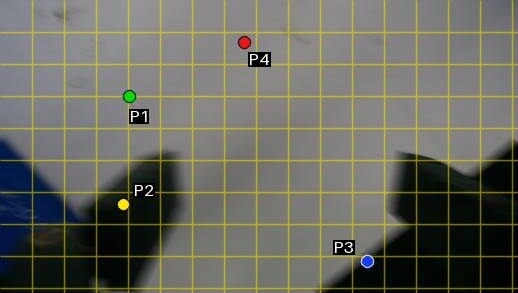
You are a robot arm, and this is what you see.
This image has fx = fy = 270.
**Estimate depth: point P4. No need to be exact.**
Roughly 17cm.

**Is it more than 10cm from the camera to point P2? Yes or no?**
No

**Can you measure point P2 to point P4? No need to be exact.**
The distance is about 14cm.

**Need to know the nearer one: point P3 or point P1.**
Point P1 is nearer the lens.

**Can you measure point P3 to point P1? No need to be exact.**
About 21cm apart.

